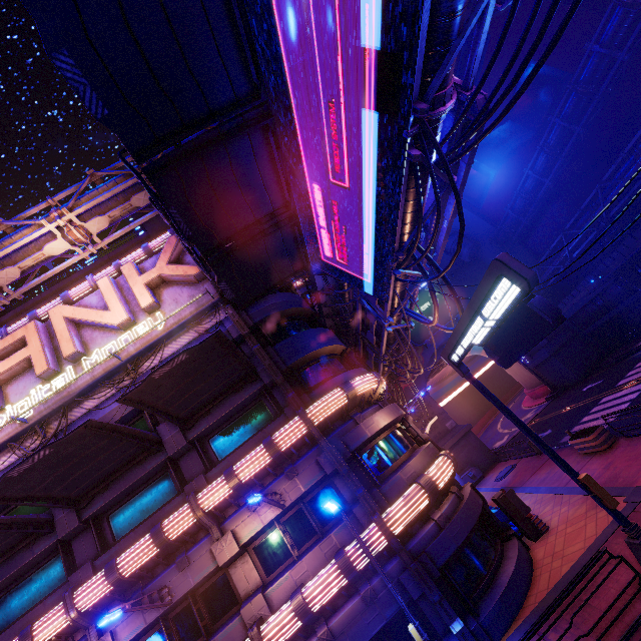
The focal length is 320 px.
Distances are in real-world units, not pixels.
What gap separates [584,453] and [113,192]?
2802 cm

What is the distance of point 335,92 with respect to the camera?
7789mm

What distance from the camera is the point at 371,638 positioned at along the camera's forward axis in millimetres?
10523

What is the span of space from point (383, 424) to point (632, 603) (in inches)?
323

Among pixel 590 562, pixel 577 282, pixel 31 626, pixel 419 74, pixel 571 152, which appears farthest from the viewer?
pixel 577 282

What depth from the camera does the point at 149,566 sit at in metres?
11.9

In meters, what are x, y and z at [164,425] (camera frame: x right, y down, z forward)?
(-6.99, 4.69, 14.38)

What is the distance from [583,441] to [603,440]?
0.92 m

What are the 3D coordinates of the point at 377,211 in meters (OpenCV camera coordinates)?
(1.80, -3.46, 10.20)

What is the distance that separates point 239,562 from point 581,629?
34.6 feet

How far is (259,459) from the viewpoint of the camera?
1252 cm

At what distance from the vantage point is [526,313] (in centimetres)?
645

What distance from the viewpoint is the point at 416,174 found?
867 cm

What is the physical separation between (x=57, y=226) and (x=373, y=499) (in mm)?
20326

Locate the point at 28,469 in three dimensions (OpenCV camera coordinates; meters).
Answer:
(-9.41, 4.79, 10.33)

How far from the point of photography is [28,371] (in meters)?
15.5

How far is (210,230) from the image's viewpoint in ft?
39.5

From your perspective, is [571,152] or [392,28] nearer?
[392,28]

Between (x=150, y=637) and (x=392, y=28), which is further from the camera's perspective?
(x=150, y=637)

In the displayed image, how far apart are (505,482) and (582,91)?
2976cm

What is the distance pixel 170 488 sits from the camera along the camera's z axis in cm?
1392

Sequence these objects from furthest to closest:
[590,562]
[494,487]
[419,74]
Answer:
1. [494,487]
2. [590,562]
3. [419,74]

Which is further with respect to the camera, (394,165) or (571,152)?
(571,152)
